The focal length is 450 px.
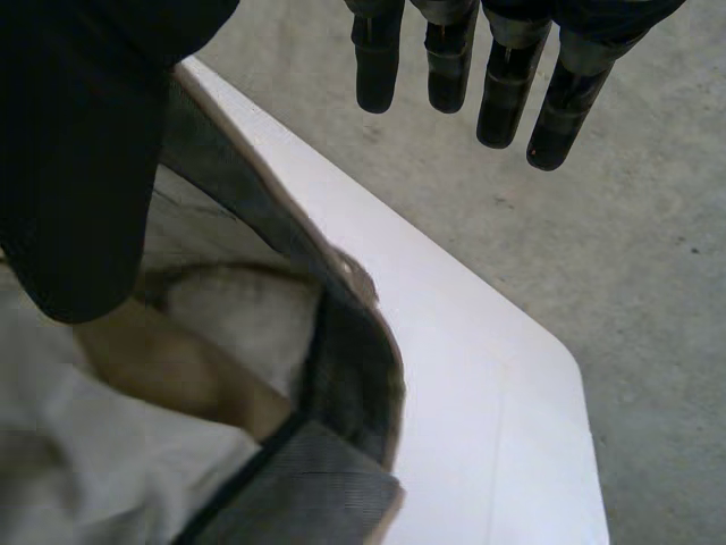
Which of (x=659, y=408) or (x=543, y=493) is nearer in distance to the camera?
(x=543, y=493)

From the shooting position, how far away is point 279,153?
61.4 centimetres

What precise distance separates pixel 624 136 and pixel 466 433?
0.413 metres

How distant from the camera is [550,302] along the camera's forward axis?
656mm

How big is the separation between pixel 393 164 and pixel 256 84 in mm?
244

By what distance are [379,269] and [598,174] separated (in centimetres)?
30.9

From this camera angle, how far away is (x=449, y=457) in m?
0.365

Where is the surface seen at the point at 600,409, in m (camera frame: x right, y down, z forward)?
(0.377, 0.219, 0.692)

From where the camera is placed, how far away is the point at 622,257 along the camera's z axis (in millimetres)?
599

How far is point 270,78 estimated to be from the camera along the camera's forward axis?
67.1 cm

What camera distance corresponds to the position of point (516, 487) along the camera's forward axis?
380 mm

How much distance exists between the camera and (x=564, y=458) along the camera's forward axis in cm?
45.0

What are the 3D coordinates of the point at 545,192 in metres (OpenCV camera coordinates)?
(0.251, -0.103, 0.601)

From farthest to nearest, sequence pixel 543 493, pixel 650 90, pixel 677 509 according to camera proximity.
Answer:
pixel 677 509 > pixel 650 90 > pixel 543 493

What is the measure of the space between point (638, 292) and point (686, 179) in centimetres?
15.8

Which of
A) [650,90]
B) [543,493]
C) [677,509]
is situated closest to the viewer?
[543,493]

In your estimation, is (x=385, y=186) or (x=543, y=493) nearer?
(x=543, y=493)

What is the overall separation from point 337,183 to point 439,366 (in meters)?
0.313

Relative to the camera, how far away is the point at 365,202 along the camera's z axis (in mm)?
650

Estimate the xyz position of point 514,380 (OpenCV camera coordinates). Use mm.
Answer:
(179, 129, 512)

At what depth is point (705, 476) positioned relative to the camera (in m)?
0.678

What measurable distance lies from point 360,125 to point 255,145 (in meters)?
0.158
